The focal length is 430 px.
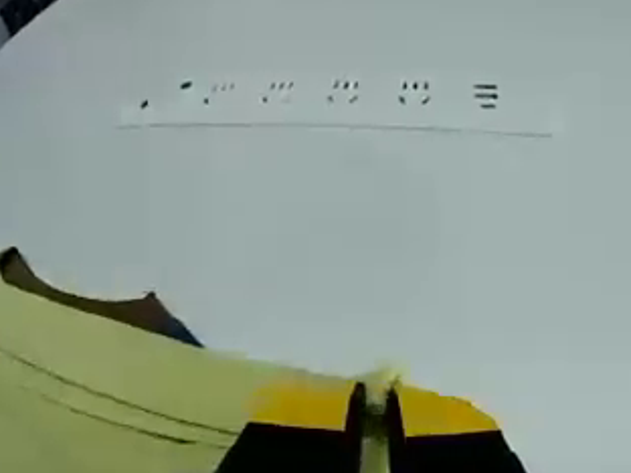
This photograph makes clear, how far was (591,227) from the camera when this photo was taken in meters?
0.16

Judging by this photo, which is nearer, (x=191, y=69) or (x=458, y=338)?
(x=458, y=338)

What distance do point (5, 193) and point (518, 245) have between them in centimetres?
33.2

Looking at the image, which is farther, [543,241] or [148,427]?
[543,241]

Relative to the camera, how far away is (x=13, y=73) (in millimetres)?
411

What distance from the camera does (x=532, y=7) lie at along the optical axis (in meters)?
0.29

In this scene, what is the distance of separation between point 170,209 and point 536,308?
17.7cm

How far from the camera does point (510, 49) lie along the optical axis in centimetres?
25.1

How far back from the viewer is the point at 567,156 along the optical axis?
0.613 feet

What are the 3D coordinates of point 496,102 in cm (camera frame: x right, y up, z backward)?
(10.3, 7.6, -21.9)

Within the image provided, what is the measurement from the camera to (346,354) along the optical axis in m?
0.15

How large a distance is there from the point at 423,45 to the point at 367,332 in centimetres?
20.8

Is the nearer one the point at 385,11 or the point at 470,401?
the point at 470,401

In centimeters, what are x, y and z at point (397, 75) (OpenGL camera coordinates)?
(5.0, 9.9, -24.8)

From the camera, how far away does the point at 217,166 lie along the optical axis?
22.5 cm

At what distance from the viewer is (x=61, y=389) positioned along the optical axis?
148mm

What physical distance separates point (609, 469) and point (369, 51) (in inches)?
10.85

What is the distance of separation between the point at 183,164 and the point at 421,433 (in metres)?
0.20

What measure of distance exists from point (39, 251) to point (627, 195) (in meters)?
0.32

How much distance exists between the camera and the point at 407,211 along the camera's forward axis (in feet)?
0.61

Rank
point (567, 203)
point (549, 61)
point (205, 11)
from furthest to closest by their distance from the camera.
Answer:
1. point (205, 11)
2. point (549, 61)
3. point (567, 203)

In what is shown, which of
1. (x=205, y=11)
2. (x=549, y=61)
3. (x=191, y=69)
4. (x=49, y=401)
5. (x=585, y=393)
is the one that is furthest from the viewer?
(x=205, y=11)

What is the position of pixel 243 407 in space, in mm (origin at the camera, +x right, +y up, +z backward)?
(-25, -57, -134)
